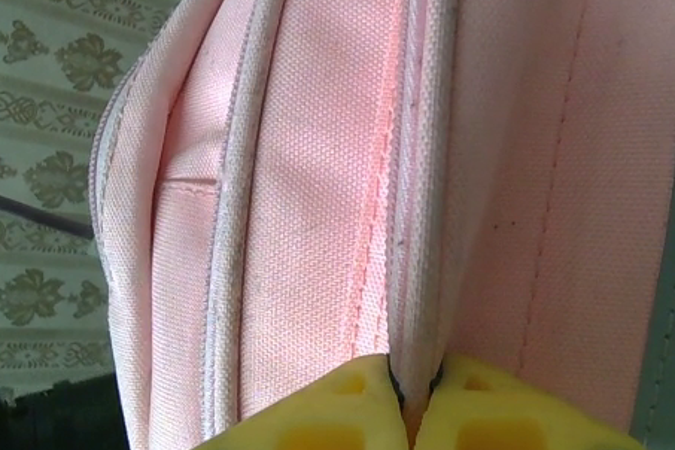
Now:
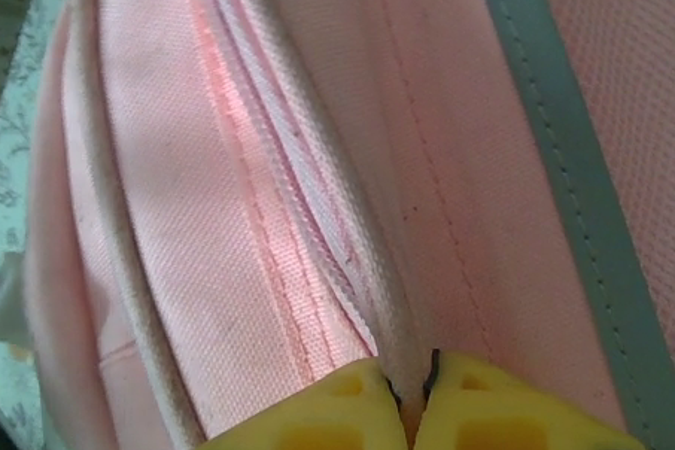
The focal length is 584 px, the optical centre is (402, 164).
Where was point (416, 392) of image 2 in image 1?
on the gripper
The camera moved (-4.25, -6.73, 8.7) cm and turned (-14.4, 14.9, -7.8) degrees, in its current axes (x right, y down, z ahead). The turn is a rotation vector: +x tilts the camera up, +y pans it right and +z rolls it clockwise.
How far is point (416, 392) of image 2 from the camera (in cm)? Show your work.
Same point in image 1: it moves with the camera, so can't triangulate
Depth ≈ 7.7 cm
